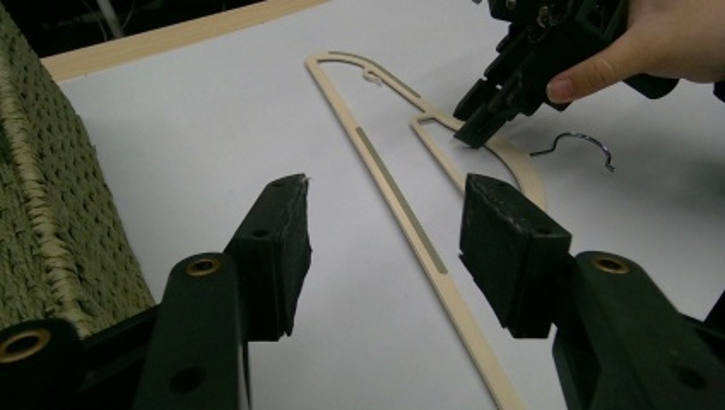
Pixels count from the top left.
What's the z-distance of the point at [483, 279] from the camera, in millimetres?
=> ~98 millimetres.
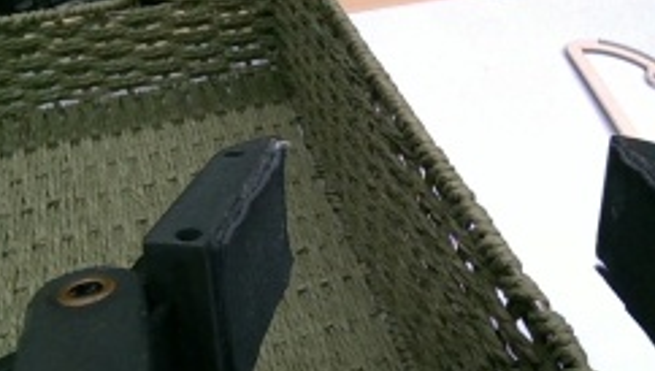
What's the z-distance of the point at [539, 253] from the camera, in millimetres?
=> ~299 millimetres.
